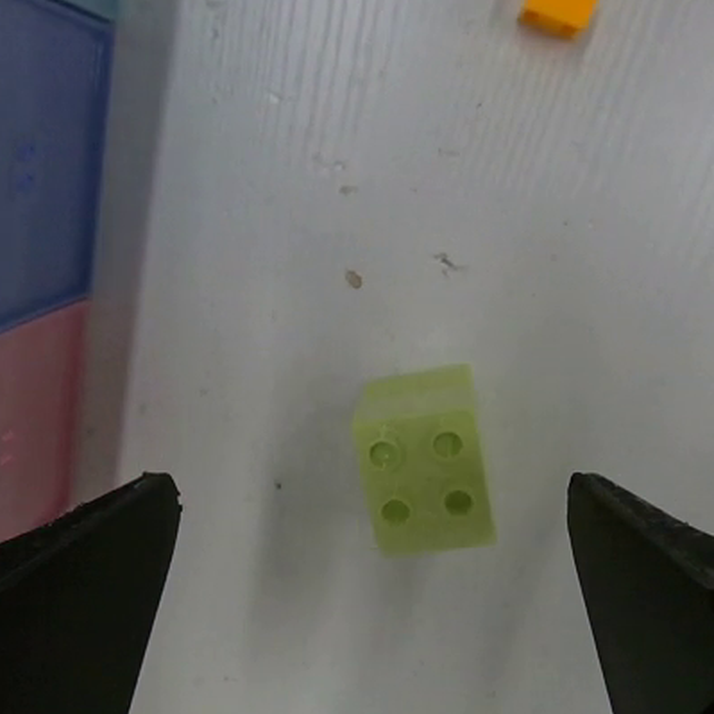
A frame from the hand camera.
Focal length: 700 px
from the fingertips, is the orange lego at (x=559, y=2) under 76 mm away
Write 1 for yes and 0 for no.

0

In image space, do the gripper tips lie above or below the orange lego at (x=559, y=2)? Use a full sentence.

The gripper tips appear below the orange lego at (x=559, y=2) in the camera image.

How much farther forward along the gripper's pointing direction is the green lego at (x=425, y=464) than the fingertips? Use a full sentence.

The gripper's remaining advance to be level with the green lego at (x=425, y=464) is 19 mm.

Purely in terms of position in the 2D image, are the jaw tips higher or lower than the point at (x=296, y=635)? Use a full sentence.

In the 2D image, the jaw tips appear higher than the point at (x=296, y=635).

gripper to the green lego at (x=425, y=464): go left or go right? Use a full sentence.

Compared with the jaws, the green lego at (x=425, y=464) is off to the right.

